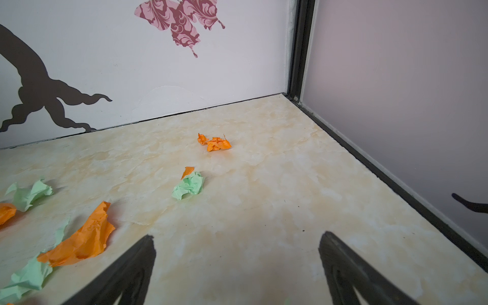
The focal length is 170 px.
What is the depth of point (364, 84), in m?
0.312
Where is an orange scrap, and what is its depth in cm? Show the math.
Position in the image: (85, 244)
Edges: (74, 232), (94, 256)
Span in pixels = √((94 - 74)² + (256 - 232)²) = 31 px
Real span ≈ 3.3 cm
Depth = focal length · real span / span in pixels = 170 · 3.3 / 31 = 18.1 cm
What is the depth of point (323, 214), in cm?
20.7
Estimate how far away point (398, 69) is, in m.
0.254
